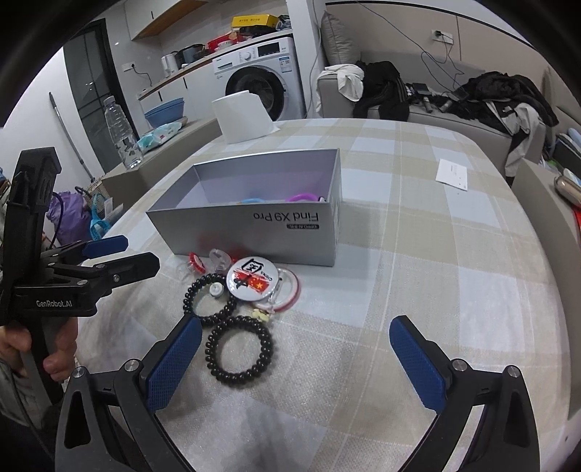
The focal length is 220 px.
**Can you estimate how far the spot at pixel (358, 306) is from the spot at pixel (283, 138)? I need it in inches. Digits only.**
15.7

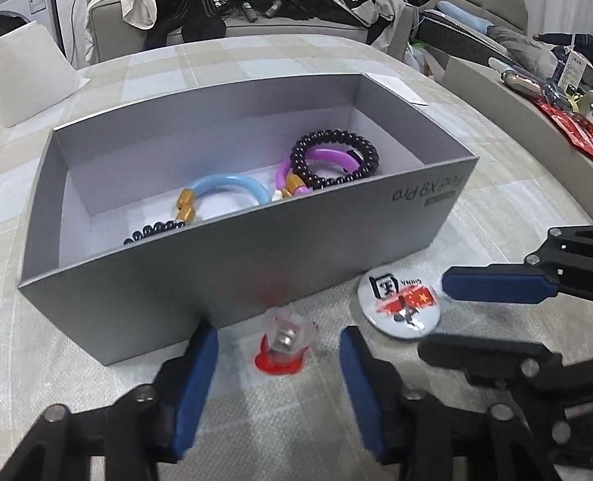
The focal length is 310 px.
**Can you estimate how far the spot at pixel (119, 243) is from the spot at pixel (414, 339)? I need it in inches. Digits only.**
6.1

